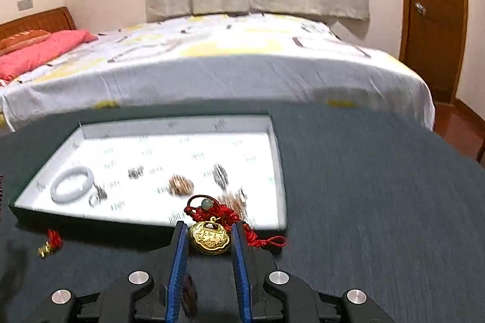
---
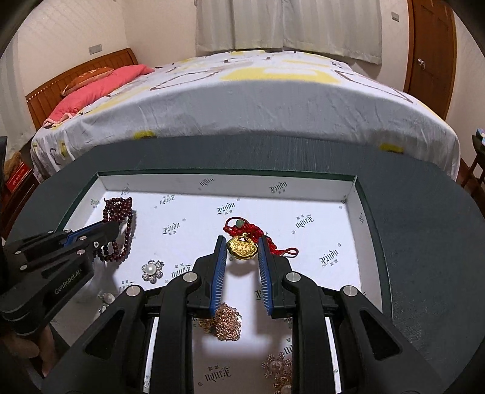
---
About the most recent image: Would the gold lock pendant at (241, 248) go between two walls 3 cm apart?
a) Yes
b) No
a

